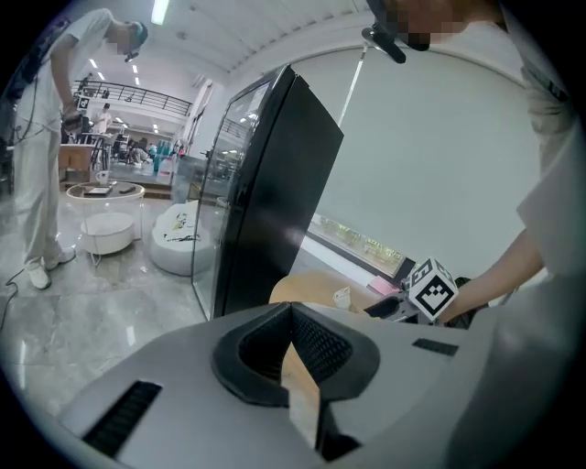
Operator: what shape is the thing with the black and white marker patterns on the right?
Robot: a cube
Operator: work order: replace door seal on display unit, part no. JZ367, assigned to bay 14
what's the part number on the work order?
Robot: JZ367
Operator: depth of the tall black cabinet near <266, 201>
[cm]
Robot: 40.7
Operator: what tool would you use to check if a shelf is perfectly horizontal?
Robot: a spirit level
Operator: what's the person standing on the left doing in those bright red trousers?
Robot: the trousers are actually white, not red, and the person is just standing there looking down.
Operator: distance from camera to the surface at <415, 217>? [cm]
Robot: 66.9
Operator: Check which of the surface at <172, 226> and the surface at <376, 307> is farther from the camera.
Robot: surface at <172, 226>
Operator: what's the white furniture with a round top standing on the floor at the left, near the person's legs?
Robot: a small round table
